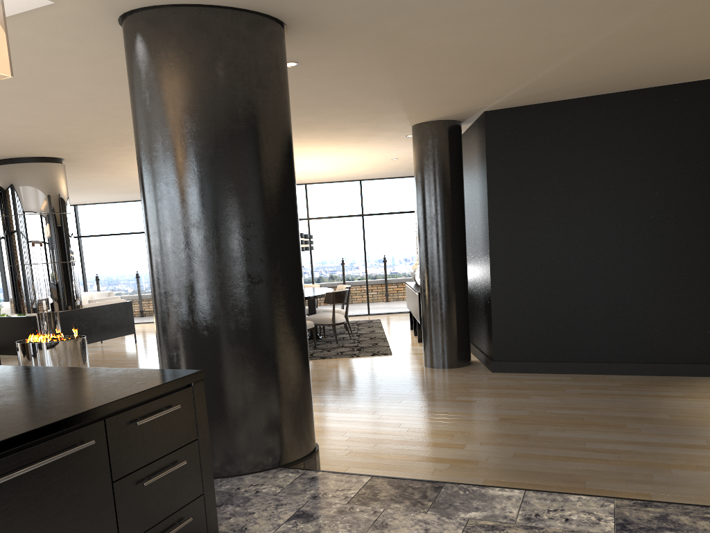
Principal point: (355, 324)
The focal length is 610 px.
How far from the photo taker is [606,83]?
5.44 meters

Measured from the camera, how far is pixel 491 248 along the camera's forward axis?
254 inches

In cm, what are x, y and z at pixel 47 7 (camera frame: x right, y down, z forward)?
(-153, -158, 305)

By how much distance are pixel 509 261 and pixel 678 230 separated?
1.58 m

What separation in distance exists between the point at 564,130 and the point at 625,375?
2502 mm

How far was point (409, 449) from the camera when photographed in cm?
437

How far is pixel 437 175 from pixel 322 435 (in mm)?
3333

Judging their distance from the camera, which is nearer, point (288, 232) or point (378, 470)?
point (288, 232)

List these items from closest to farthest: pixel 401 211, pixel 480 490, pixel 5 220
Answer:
pixel 480 490 → pixel 5 220 → pixel 401 211

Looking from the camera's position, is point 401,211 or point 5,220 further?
point 401,211

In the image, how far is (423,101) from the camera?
5.67 meters

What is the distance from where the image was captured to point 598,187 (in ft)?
19.6

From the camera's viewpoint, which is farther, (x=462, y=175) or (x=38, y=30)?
(x=462, y=175)

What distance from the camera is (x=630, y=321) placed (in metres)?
6.04

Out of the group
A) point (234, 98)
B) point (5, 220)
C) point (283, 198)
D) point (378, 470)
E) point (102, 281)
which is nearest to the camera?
point (234, 98)

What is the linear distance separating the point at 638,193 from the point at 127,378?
17.5 ft

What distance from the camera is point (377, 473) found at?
3945 millimetres

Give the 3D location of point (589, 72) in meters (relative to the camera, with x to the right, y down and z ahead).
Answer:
(1.92, -2.07, 5.01)

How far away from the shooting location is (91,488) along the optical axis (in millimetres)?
1696

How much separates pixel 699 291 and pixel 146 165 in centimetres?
506

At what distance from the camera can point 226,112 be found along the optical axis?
3.23 metres

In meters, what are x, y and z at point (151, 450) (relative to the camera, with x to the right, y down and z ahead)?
(-0.64, 0.39, 1.92)

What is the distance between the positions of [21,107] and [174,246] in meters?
2.74
